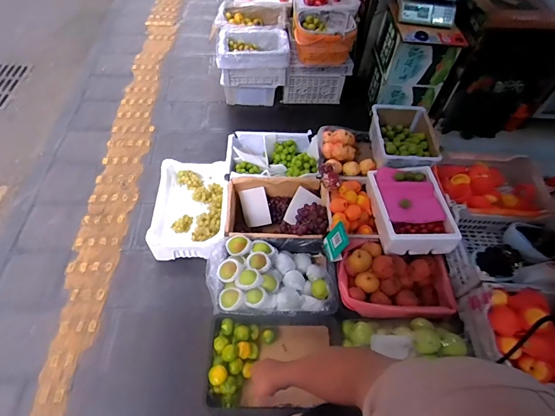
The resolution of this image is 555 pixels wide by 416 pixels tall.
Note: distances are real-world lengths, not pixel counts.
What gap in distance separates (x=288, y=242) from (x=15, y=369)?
1267mm

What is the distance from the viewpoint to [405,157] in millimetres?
1676

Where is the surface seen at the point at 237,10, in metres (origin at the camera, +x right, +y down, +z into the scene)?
(-0.296, -1.452, 2.598)

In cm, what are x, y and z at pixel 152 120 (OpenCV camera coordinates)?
(-83.8, -58.7, 236.6)

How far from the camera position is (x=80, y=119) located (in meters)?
2.25

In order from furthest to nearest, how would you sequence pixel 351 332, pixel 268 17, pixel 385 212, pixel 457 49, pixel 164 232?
pixel 268 17
pixel 457 49
pixel 164 232
pixel 385 212
pixel 351 332

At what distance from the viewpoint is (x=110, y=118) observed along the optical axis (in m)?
2.36

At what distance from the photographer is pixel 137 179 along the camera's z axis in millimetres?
2058

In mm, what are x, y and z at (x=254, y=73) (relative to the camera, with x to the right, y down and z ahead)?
(-150, -873, 2298)

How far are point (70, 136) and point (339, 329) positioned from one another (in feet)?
6.46

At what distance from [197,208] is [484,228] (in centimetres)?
139.3

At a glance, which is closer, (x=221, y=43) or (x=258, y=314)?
(x=258, y=314)

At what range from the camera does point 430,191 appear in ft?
5.20

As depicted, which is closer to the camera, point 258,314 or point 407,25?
point 258,314

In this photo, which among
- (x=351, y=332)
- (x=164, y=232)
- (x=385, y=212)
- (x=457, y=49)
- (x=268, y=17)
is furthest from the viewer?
(x=268, y=17)

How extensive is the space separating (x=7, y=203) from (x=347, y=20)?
2.39 m

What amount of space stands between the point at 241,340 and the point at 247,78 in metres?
1.66

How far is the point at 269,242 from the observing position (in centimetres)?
157.3

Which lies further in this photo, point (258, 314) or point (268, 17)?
point (268, 17)

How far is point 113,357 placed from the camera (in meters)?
1.55

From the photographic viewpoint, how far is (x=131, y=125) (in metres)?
2.32

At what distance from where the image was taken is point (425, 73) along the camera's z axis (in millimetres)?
2323

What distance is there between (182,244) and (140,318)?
392 mm
